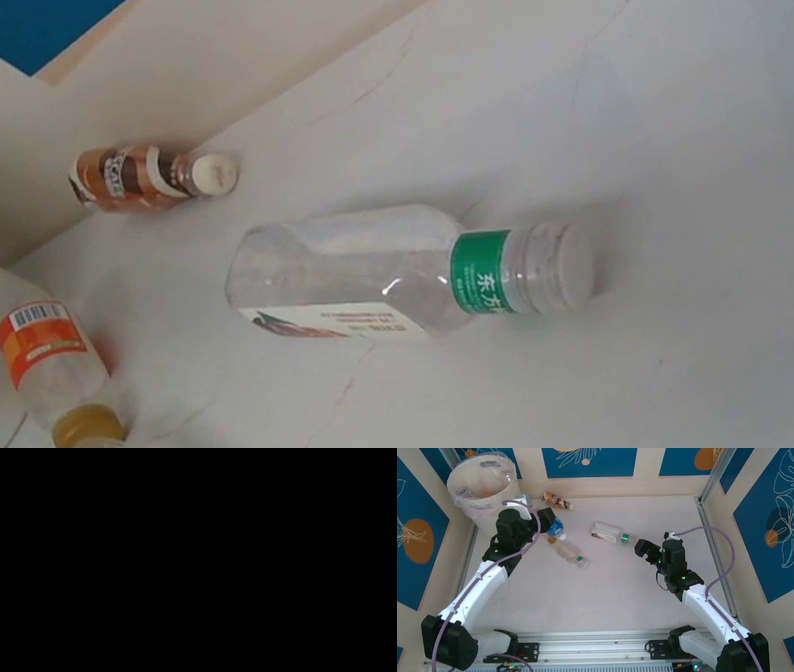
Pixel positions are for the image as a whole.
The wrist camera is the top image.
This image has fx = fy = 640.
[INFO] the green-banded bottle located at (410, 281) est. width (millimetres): 70
